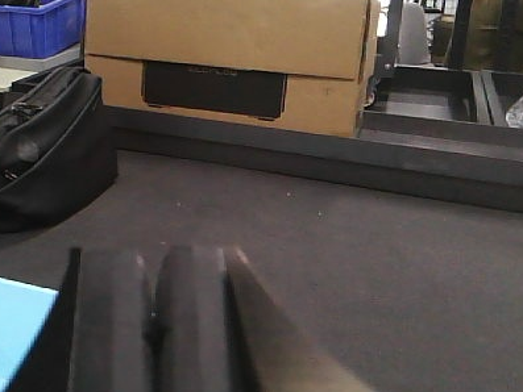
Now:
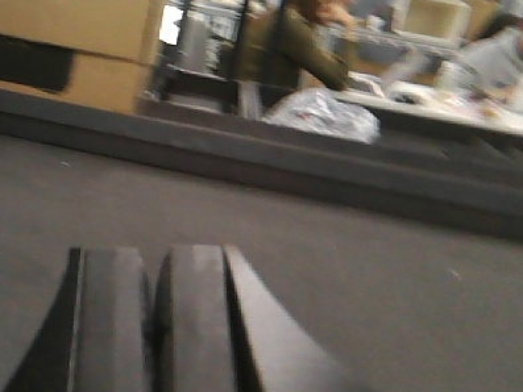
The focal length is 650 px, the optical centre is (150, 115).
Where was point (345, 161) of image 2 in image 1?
out of view
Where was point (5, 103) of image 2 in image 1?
[221, 133]
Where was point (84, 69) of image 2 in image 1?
[298, 92]
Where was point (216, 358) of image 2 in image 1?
on the gripper
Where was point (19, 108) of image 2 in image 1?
[234, 138]
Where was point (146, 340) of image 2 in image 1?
on the gripper
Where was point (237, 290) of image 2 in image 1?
on the gripper
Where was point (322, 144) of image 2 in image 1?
out of view
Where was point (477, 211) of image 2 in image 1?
out of view
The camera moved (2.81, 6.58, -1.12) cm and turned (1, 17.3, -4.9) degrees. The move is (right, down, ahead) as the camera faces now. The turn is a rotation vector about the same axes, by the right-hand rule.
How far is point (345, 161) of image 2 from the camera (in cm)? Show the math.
Same point in image 1: out of view, so can't triangulate
Depth by eye ~ 103.1 cm
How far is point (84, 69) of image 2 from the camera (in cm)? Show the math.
Same point in image 1: (298, 92)
Lens distortion: small
Corrected for the turn = (298, 92) rotated by (-1, -17.3, 4.9) degrees = (100, 108)
Disparity in y = 108 - 69 = 39 px
Pixels from centre = 108 - 115 = -7 px
Depth = (focal length * move down - pixels from centre * move ahead) / disparity = (650 * 6.58 - (-7) * (-1.12)) / 39 = (4277 - 7.84) / 39 = 4269.16 / 39 = 109.5 cm
